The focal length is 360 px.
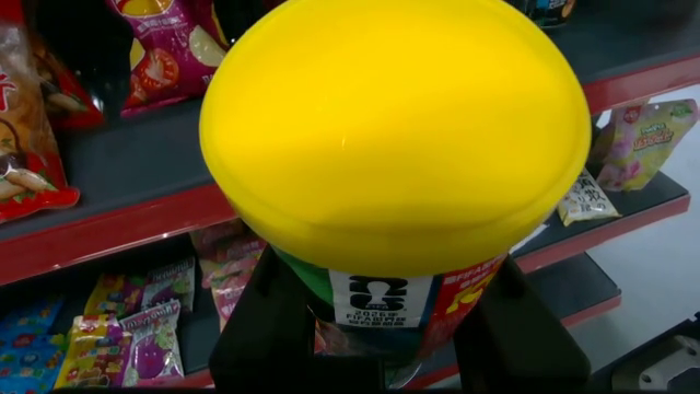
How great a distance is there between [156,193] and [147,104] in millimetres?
172

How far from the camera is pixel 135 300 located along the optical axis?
2.314 feet

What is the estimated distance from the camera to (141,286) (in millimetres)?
731

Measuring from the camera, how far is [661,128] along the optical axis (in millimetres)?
742

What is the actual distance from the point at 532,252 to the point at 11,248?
0.793m

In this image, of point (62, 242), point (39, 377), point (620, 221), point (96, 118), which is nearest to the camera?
point (62, 242)

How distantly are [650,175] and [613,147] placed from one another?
5.51 inches

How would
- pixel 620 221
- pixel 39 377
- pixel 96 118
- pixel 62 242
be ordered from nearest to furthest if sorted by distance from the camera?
1. pixel 62 242
2. pixel 96 118
3. pixel 39 377
4. pixel 620 221

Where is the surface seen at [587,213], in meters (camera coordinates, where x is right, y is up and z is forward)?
(0.516, -0.030, 0.766)

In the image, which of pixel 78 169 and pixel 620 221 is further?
pixel 620 221

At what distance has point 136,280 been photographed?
0.744 meters

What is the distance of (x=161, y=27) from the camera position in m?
0.388

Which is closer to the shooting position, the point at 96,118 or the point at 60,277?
the point at 96,118

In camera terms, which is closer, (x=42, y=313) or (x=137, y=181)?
(x=137, y=181)

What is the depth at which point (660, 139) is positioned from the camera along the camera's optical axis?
0.758 m

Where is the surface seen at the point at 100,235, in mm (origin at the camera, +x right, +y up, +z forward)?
(-226, -32, 316)

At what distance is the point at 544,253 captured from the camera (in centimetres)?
73.9

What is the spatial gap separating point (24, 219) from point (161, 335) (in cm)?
38.8

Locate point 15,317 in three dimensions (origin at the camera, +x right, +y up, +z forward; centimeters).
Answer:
(-65.6, -23.2, 68.9)

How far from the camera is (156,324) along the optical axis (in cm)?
63.8

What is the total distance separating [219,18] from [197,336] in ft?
1.779

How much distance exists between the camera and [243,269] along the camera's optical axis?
69.6cm

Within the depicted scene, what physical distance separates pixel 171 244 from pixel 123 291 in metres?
0.130
